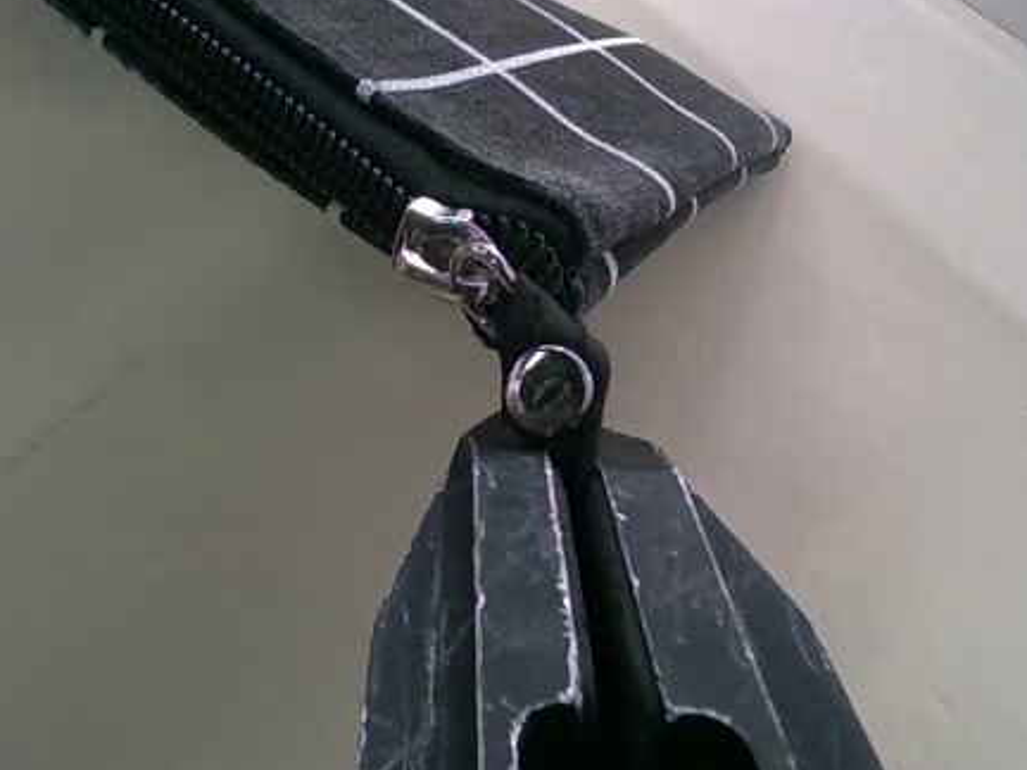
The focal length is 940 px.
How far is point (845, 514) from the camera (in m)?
0.157
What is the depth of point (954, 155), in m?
0.195
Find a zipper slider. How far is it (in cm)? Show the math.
Pixel: (443, 248)
Edges: (405, 219), (503, 290)
Apparent span = sqrt((503 - 405)^2 + (290 - 219)^2) = 121 px
Physical span ≈ 1.2 cm
Depth = focal length * physical span / apparent span = 940 * 1.2 / 121 = 9.3 cm
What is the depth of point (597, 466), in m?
0.080
